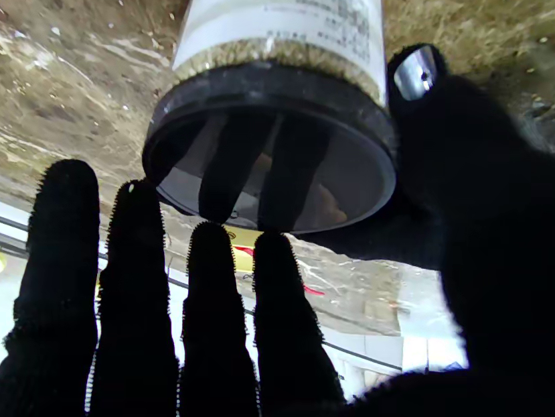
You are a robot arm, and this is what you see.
* **the grain jar seen at column 281, row 48 depth value (inches):** 3.7
* **point column 121, row 29 depth value (inches):** 7.2
* **the black lid seen at column 272, row 150 depth value (inches):** 3.6
* **point column 18, row 234 depth value (inches):** 17.6
* **point column 377, row 151 depth value (inches):** 3.6
* **point column 398, row 160 depth value (inches):** 3.7
* **which farther point column 434, row 11 or point column 375, row 190:** point column 434, row 11
